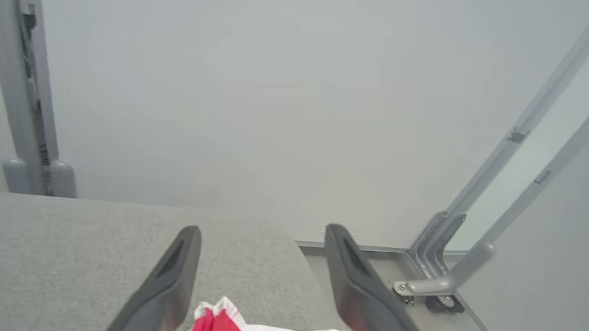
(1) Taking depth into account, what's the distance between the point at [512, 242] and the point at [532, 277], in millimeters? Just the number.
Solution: 87
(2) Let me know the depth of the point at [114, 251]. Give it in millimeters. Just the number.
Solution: 265
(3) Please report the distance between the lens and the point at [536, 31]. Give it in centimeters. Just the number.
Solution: 67.7
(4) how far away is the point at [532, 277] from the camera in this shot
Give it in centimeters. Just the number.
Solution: 68.6
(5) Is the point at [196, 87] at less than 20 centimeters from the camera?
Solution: No
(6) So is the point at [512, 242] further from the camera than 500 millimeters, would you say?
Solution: Yes
